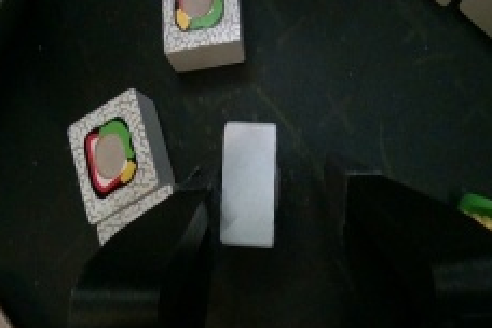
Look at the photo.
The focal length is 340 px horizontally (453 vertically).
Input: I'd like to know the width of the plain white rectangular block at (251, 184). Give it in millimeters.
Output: 21 mm
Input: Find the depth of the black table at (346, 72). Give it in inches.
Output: 6.8 in
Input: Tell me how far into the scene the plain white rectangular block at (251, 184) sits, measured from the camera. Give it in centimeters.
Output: 13.3 cm
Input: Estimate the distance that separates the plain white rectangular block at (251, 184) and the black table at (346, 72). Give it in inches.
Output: 2.9 in
